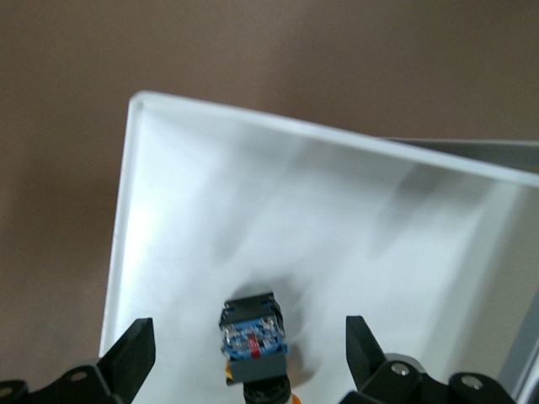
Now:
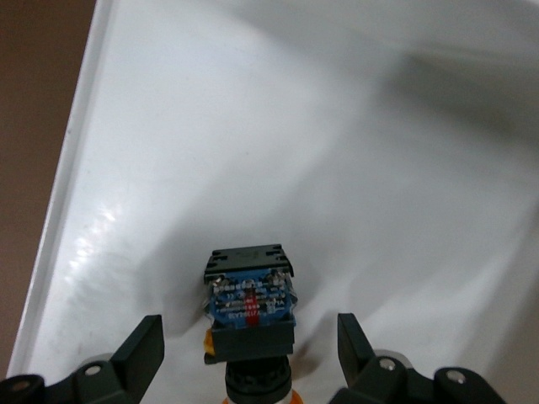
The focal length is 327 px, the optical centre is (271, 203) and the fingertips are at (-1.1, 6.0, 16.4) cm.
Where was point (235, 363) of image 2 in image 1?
[248, 383]
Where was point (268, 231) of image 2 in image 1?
[262, 282]
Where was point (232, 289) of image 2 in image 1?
[238, 334]
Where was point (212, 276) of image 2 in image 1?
[224, 326]
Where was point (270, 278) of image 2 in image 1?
[264, 324]
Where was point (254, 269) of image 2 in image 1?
[252, 319]
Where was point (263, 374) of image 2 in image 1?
[268, 389]
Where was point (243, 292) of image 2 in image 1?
[246, 336]
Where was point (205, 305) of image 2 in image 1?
[221, 346]
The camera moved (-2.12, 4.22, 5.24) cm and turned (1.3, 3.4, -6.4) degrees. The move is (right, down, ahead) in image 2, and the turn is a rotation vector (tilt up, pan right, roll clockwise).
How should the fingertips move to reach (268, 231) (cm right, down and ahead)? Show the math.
Same point in image 1: (262, 282)
Lens distortion: small
With the camera's turn undone = (262, 282) rotated by (-1.3, -3.4, 6.4) degrees = (233, 288)
Shift in y = 288 − 231 = 57 px
Pixels from centre = 288 − 203 = 85 px
Depth = (focal length × move down − pixels from centre × move ahead) ÷ shift = (327 × 4.22 − 85 × 5.24) ÷ 57 = (1379.94 − 445.4) ÷ 57 = 934.54 ÷ 57 = 16.4 cm
Right of the camera = (x − centre x) × depth ÷ focal length = (268 − 271) × 16.4 ÷ 327 = -0.2 cm
Down from the camera = (y − centre y) × depth ÷ focal length = (231 − 203) × 16.4 ÷ 327 = 1.4 cm
Offset = (right, down, depth) − fingertips = (-0.2, 1.4, 16.4) − (-1.1, 6.0, 16.4) = (0.9, -4.6, 0.0) cm
Between the fingers? no
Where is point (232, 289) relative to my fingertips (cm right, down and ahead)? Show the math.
Same point in image 1: (238, 334)
Lens distortion: small
With the camera's turn undone = (238, 334) rotated by (-1.3, -3.4, 6.4) degrees = (203, 338)
Shift in y = 338 − 289 = 49 px
Pixels from centre = 338 − 203 = 135 px
Depth = (focal length × move down − pixels from centre × move ahead) ÷ shift = (327 × 4.22 − 135 × 5.24) ÷ 49 = (1379.94 − 707.4) ÷ 49 = 672.54 ÷ 49 = 13.7 cm
Right of the camera = (x − centre x) × depth ÷ focal length = (232 − 271) × 13.7 ÷ 327 = -1.6 cm
Down from the camera = (y − centre y) × depth ÷ focal length = (289 − 203) × 13.7 ÷ 327 = 3.6 cm
Offset = (right, down, depth) − fingertips = (-1.6, 3.6, 13.7) − (-1.1, 6.0, 16.4) = (-0.5, -2.4, -2.7) cm
Between the fingers? no
